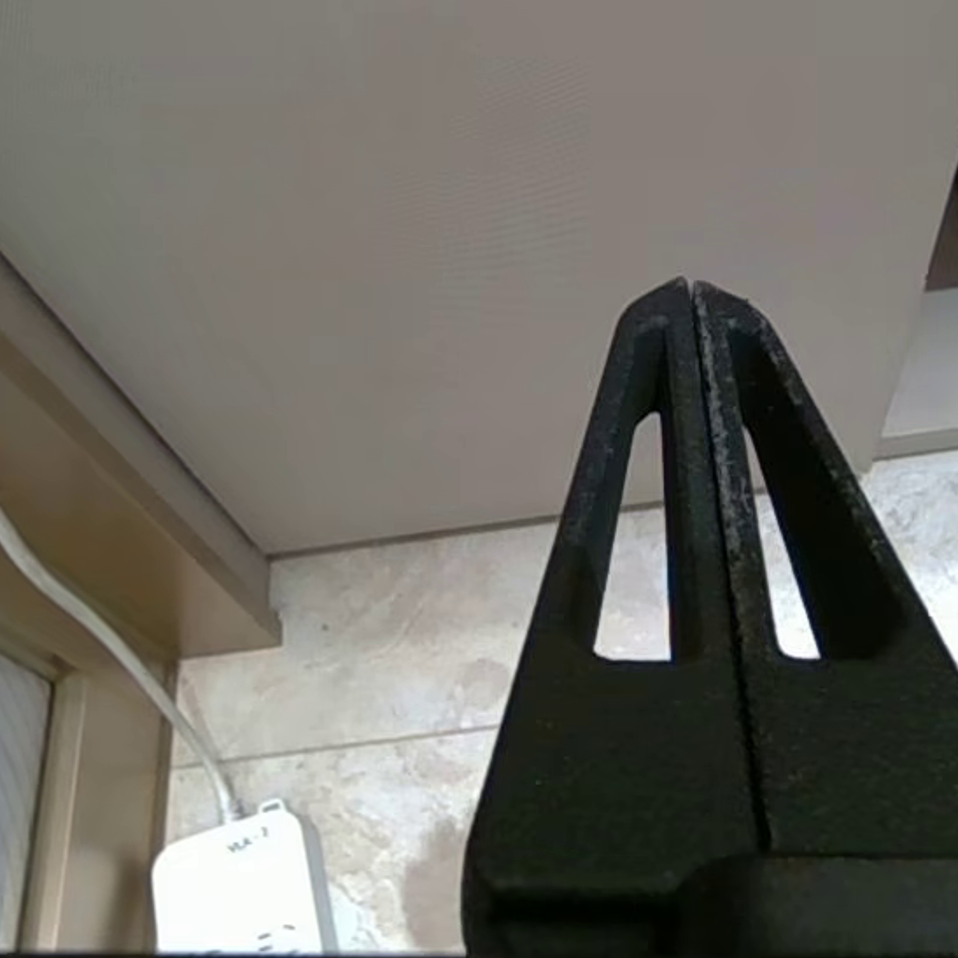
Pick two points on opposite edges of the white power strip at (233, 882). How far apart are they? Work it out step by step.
True span ≈ 10.6 cm
Opposite edges: (153, 890), (323, 874)
Span in the image = √((323 − 153)² + (890 − 874)²) = 171 px
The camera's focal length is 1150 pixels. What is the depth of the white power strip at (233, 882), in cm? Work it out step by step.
Depth = focal length × true span ÷ span in the image = 1150 × 10.6 ÷ 171 = 71.3 cm
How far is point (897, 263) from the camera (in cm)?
55.7
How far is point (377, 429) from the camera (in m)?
0.63
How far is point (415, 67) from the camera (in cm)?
41.1
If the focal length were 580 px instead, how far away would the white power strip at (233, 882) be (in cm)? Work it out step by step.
Depth = focal length × true span ÷ span in the image = 580 × 10.6 ÷ 171 = 36.0 cm
